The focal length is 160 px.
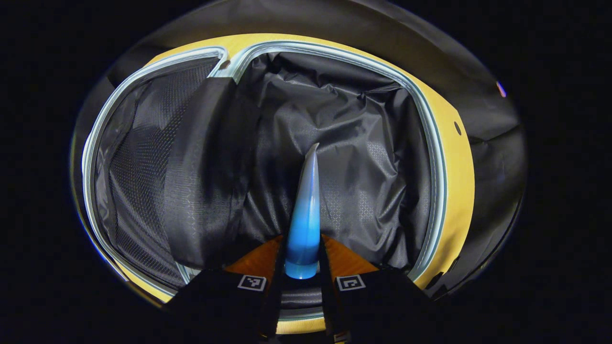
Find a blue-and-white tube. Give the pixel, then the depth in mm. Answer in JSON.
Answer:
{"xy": [306, 215], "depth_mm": 119}

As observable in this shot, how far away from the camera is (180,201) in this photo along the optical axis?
6.5 cm

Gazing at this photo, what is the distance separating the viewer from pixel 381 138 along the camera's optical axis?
0.174 meters

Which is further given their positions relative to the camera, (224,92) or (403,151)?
(403,151)

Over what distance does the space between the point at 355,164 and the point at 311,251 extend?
0.364 feet

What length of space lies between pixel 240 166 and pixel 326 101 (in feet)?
0.428

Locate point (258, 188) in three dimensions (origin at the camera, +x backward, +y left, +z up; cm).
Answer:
(-13.2, 4.2, -1.4)

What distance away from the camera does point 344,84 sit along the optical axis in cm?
16.5

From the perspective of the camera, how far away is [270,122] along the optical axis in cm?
14.2

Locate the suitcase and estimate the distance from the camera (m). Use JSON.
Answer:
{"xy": [432, 157], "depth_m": 0.127}

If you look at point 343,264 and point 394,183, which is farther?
point 394,183

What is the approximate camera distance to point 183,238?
0.062m

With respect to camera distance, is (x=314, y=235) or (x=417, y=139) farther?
(x=417, y=139)

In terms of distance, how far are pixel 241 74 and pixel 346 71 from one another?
0.414 feet

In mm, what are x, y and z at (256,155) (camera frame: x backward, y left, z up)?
(-135, 45, 21)

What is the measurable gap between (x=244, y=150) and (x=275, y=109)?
6.4cm

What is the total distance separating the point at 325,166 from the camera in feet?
0.500

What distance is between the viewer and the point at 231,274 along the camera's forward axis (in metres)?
0.063

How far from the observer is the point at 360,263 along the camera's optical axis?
0.085 m
